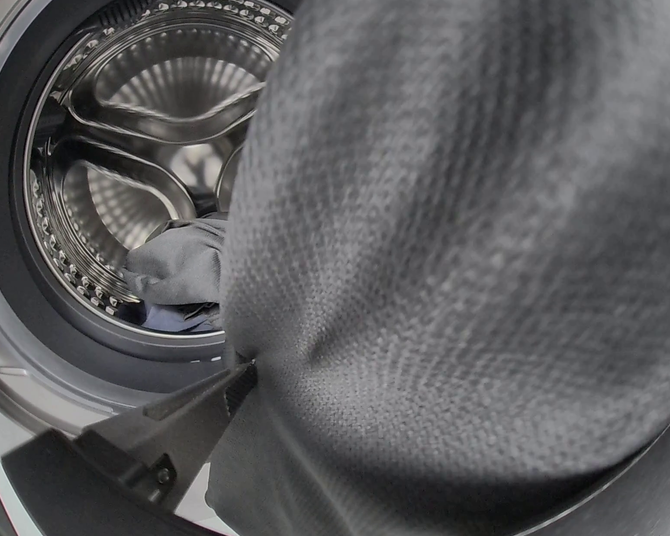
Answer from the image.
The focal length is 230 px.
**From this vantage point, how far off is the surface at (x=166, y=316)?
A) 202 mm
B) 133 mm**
A

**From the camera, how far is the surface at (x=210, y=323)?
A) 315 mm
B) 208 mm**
B

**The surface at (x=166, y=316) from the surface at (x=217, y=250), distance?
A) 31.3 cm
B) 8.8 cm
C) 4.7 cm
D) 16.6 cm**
B

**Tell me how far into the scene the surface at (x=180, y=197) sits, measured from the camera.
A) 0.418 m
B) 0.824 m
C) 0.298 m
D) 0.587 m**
C

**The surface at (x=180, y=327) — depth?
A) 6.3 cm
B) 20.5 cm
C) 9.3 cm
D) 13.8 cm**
B

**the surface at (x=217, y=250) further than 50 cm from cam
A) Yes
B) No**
B

